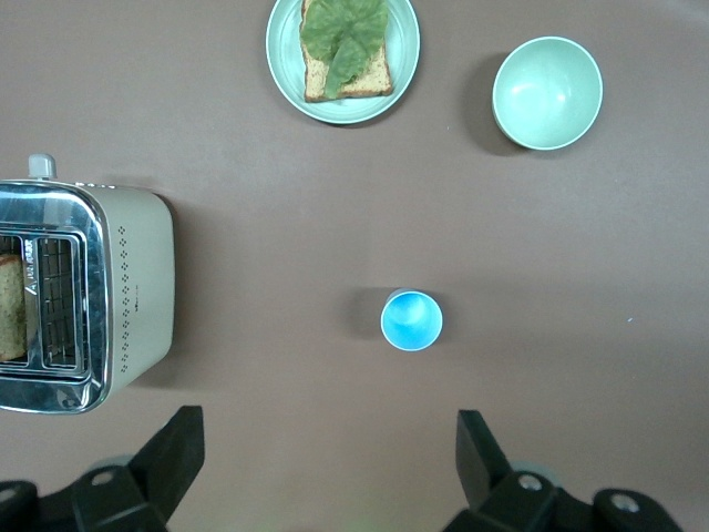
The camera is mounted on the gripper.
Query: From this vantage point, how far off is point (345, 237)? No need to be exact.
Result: Approx. 61 centimetres.
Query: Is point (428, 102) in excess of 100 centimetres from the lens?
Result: Nope.
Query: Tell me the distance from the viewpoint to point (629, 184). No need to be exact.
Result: Approx. 60 centimetres.
